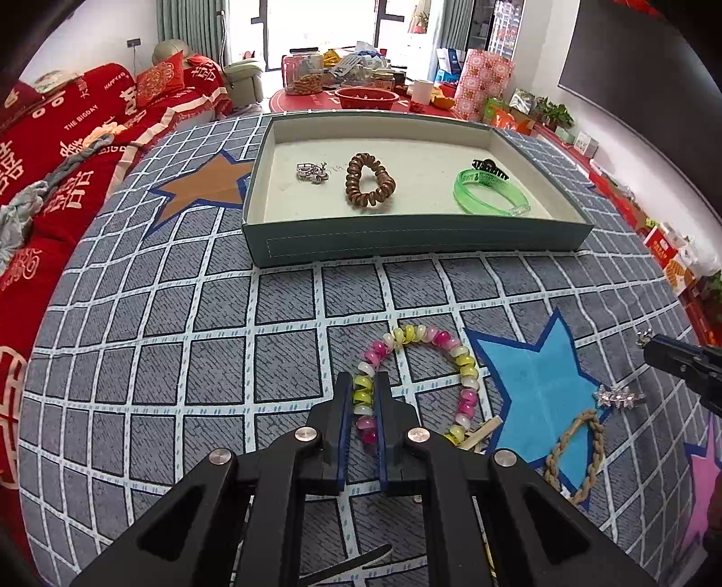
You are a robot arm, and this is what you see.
Distance from camera to the point at (479,277) minus distance to the point at (486,393): what is it? About 0.04 metres.
Using depth, how far is the point at (486,393) from the point at (435,475)? About 0.08 metres.
camera to the point at (492,375) distance pls About 0.14 metres.
Estimate the real-world distance between the point at (476,389) and the point at (352,523). About 0.09 metres.
What is the depth value of the point at (435,475)? About 0.06 metres.
Estimate the distance from the camera to the point at (352,523). About 0.09 metres.
